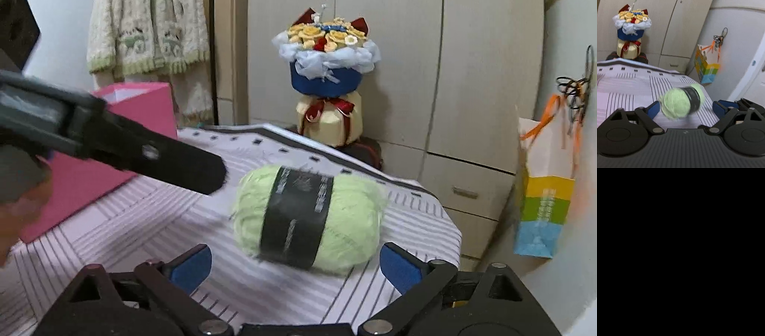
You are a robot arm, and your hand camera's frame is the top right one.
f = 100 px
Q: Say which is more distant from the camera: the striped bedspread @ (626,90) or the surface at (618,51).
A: surface at (618,51)
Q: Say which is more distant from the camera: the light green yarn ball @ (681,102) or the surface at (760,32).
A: surface at (760,32)
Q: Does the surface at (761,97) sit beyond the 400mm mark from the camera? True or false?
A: True.
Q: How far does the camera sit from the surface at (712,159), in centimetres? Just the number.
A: 3.6
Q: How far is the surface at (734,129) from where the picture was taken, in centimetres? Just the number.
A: 5.6
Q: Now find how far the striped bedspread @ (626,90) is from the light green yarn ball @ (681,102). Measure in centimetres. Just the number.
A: 17.0
